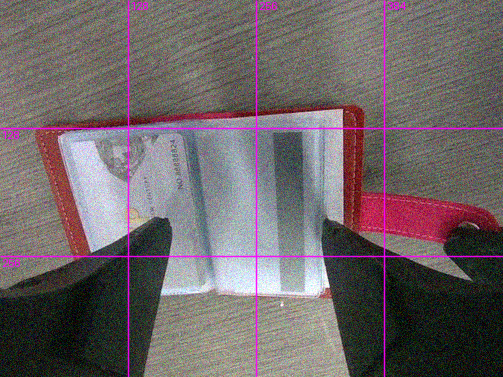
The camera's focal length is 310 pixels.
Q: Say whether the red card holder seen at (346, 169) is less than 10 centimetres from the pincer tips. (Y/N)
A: Y
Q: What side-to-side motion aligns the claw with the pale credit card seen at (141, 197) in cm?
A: left 5.1 centimetres
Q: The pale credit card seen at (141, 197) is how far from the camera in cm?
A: approx. 15.3 centimetres
